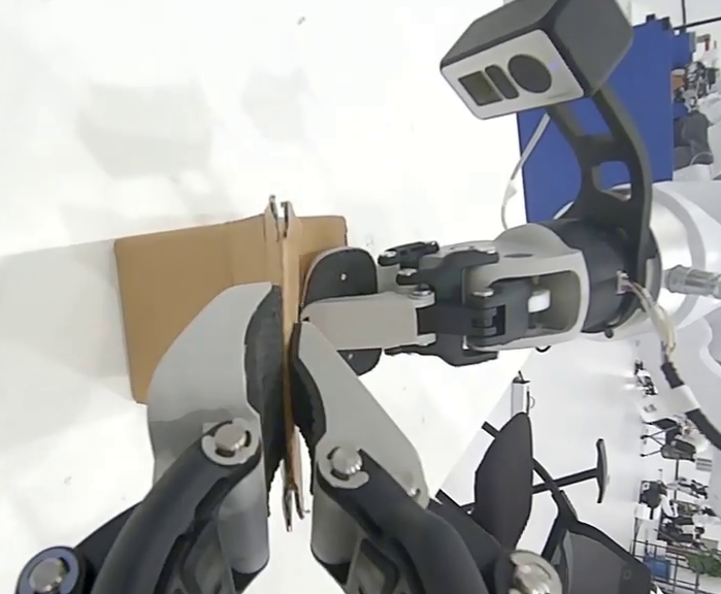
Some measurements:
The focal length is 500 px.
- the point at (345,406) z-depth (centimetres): 10.1
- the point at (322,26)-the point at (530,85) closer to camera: point at (530,85)
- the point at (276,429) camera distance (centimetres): 10.8
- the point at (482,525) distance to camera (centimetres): 148.3
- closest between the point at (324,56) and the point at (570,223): point at (570,223)
